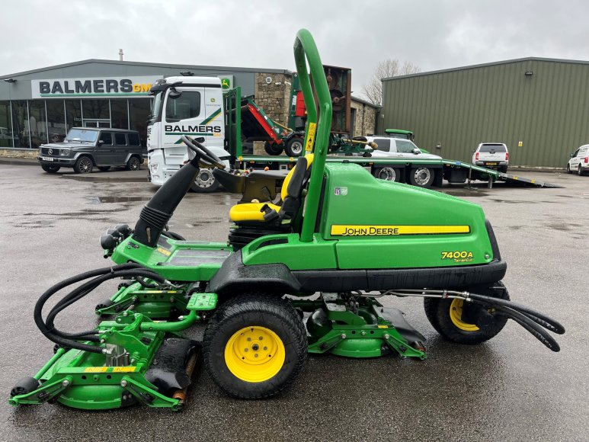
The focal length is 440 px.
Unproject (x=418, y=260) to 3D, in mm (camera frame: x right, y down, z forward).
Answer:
(821, 259, 2912)

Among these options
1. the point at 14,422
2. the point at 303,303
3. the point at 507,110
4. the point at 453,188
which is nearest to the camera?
the point at 14,422

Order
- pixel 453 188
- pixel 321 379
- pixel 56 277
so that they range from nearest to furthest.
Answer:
pixel 321 379
pixel 56 277
pixel 453 188

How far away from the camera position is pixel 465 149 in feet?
90.2

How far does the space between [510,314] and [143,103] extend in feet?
76.5

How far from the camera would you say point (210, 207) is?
33.4ft

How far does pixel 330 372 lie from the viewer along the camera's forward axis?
3.07 metres

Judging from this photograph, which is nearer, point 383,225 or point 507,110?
point 383,225

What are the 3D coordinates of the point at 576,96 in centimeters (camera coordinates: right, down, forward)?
(1626, -719, 2541)

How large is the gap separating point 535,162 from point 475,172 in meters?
13.5

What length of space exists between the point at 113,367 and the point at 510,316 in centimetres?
258

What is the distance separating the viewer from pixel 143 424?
2.47m

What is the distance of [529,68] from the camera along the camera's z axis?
25.5 metres

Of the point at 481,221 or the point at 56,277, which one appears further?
the point at 56,277

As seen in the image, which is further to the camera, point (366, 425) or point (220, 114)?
point (220, 114)

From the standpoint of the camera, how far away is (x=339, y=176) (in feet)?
9.60

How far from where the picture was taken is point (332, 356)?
3295mm

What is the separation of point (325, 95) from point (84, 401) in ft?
7.62

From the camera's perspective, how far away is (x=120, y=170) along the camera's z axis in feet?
67.4

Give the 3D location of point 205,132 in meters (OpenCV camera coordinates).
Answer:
(-2.39, -2.36, 11.82)

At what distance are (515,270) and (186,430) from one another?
474 cm

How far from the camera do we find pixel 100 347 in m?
2.72

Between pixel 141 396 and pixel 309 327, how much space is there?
4.37ft
